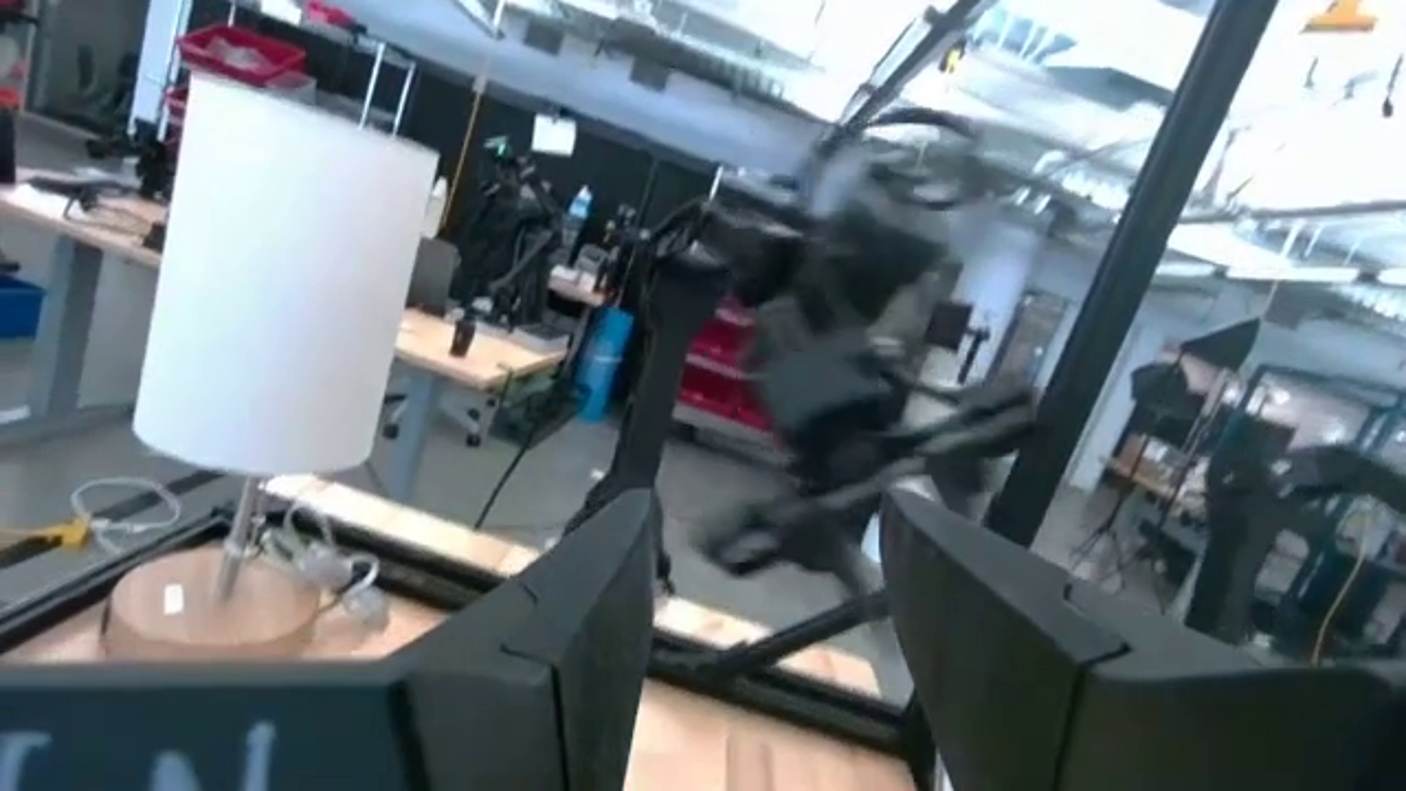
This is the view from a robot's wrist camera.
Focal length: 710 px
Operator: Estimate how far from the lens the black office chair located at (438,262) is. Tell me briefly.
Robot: Roughly 89.8 inches.
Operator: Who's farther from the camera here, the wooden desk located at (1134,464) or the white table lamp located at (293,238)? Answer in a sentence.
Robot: I think the wooden desk.
